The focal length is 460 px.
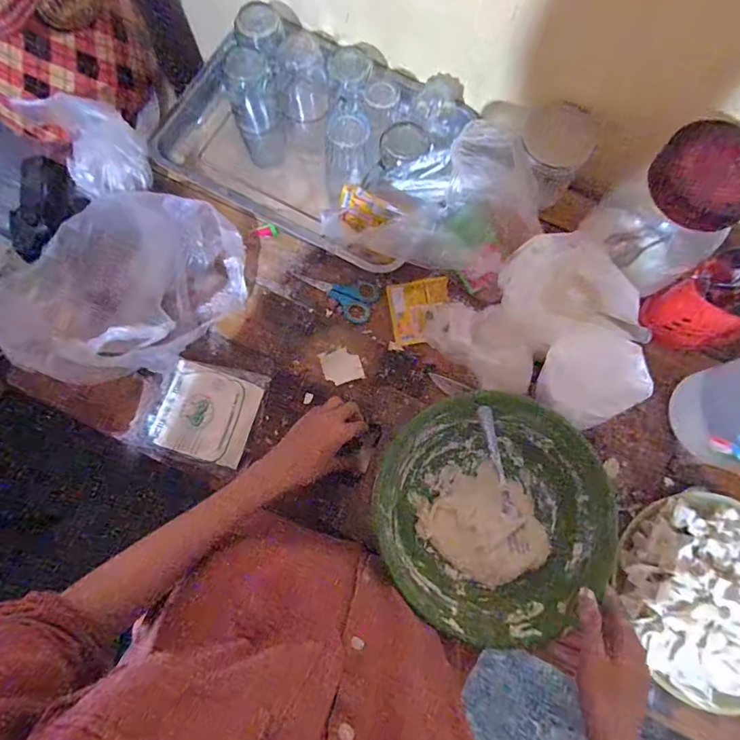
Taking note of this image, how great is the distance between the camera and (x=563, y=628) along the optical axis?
1.439 feet

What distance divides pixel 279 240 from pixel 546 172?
1.174 ft

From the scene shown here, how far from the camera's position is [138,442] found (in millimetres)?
523

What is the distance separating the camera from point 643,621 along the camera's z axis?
49.4 cm

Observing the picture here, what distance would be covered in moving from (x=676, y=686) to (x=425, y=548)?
0.971 ft

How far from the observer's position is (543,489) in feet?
1.76

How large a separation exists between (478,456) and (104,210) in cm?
57.8

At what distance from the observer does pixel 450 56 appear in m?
0.62

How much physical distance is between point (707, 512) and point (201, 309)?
0.65m

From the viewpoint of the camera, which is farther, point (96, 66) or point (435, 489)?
point (96, 66)

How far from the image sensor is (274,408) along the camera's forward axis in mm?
574

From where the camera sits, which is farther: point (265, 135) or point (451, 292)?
point (265, 135)

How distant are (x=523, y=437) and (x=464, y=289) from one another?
207 millimetres

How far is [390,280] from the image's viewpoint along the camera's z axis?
0.62 metres

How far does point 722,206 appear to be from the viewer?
17.33 inches

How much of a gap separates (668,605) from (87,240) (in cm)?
80.4

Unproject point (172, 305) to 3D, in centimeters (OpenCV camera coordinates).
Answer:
(-25.5, -8.4, 59.7)

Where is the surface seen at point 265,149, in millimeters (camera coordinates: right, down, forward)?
(-160, -338, 708)

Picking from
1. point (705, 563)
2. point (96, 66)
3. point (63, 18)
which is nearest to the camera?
point (705, 563)

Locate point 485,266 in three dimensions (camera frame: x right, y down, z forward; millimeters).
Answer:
(148, -133, 595)

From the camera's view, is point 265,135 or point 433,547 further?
point 265,135

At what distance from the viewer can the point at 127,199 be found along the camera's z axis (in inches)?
24.22

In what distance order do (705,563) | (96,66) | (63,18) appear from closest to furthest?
(705,563) < (63,18) < (96,66)
